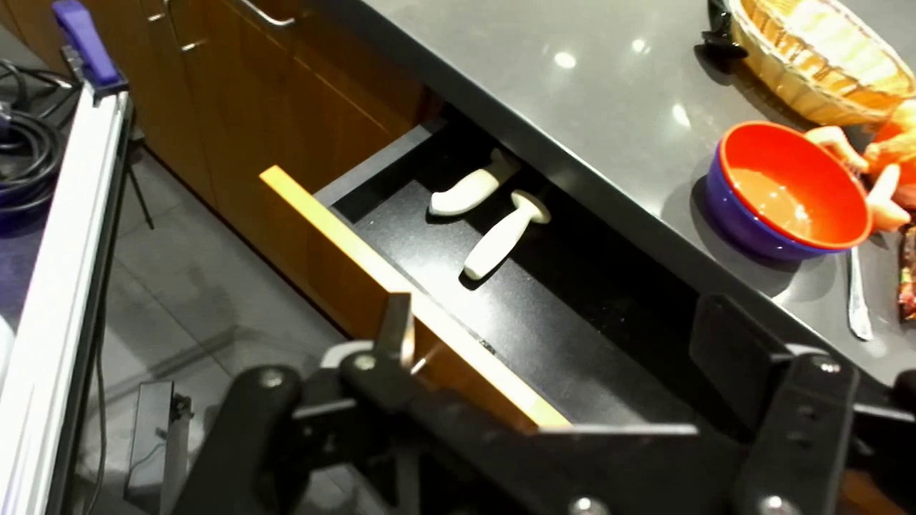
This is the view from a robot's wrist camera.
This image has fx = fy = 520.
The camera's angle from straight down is 36°.
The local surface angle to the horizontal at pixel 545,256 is 2°.
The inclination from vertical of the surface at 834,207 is 27°.
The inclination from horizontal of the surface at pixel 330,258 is 88°.
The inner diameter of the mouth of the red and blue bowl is 13 cm.
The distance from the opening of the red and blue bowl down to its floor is 4 cm.
